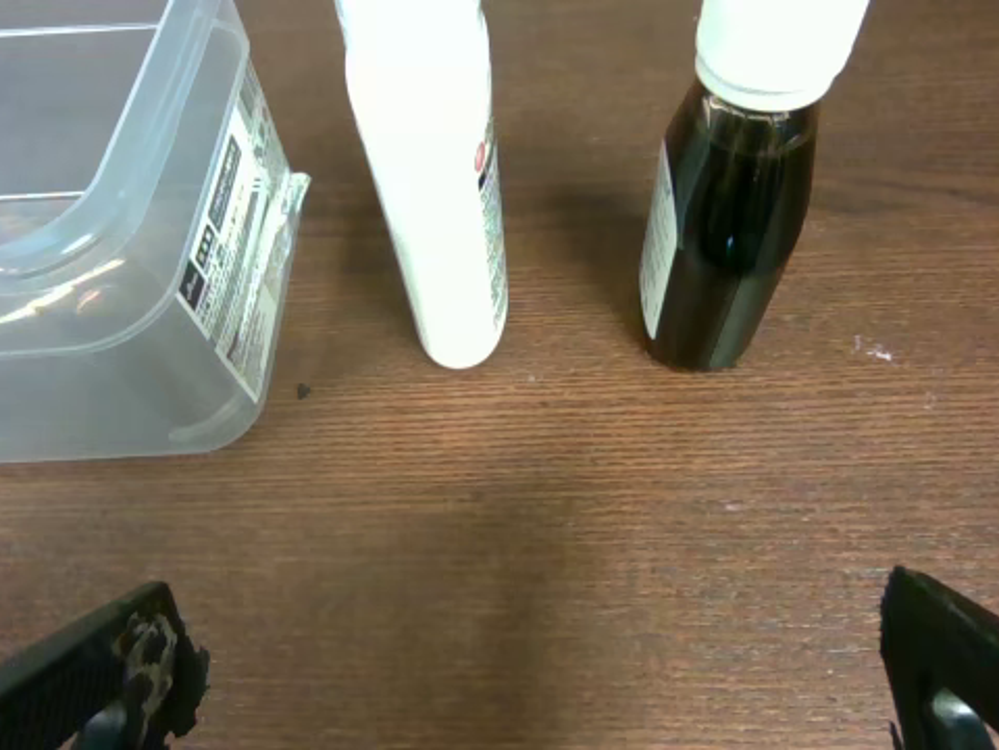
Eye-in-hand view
If the white bottle at [419, 51] and the dark bottle at [739, 144] exchange spots in this image, where does the dark bottle at [739, 144] sit relative to the white bottle at [419, 51], left or right?
left
If grasping right here misses the white cap at [775, 42], should the retry be further to the left or right in the camera view?
right
Pushing the white bottle at [419, 51] in a straight line until it touches the dark bottle at [739, 144]: which way does the white bottle at [419, 51] travel in the camera's view, left or right?
right
